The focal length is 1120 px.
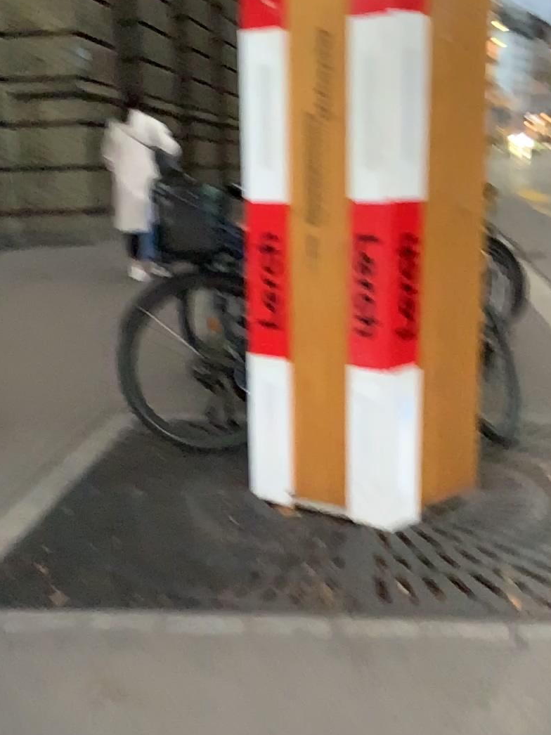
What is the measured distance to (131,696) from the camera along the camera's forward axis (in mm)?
2383

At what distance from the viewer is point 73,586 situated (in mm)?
3047

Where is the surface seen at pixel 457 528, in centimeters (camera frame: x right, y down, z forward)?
(57, 50, 348)

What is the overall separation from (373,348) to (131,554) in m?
0.96

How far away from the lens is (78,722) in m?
2.27

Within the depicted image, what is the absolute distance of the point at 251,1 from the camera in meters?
3.50

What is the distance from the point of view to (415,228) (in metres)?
3.30

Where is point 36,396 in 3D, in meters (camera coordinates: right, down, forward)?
(-1.06, 0.13, 4.96)

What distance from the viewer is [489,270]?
477 centimetres

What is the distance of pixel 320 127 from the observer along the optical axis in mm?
3430

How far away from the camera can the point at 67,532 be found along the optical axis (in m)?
3.48

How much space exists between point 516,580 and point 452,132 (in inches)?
51.3

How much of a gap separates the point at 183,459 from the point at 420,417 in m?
1.21

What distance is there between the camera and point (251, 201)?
12.0 ft

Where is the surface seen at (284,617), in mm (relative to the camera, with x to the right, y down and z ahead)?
(21, 634, 2799)
